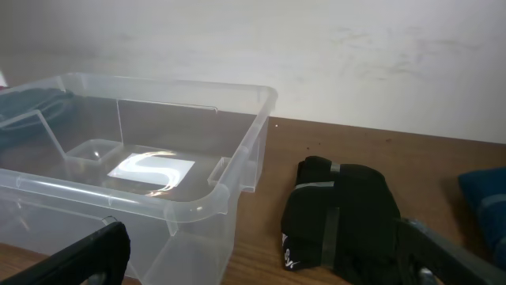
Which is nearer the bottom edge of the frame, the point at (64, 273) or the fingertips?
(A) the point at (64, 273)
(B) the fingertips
A
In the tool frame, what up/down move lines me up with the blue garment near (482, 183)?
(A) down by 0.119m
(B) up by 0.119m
A
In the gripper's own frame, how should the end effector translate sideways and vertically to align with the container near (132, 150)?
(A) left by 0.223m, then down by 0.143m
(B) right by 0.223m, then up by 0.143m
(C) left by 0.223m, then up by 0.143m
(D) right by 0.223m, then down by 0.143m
A
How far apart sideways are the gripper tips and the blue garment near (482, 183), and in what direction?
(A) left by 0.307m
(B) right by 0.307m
B
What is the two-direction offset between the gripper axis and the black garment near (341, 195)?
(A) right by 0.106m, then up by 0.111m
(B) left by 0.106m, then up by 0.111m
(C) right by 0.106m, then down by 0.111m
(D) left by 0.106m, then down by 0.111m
C
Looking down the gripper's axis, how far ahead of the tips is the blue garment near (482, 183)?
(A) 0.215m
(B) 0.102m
A
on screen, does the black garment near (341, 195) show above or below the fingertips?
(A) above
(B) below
A
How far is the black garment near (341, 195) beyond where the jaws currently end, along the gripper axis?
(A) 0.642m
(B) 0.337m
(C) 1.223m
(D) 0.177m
D
